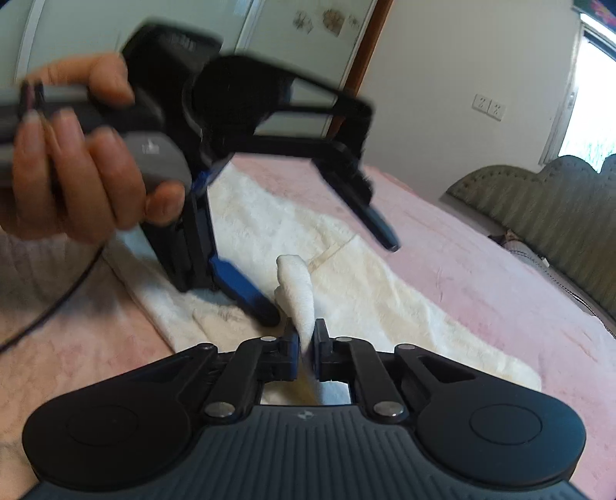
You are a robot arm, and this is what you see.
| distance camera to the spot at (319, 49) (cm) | 116 |
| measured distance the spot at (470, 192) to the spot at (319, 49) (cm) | 103 |
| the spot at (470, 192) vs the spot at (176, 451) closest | spot at (176, 451) |
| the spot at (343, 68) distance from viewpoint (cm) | 136 |
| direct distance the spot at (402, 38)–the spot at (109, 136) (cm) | 176 |
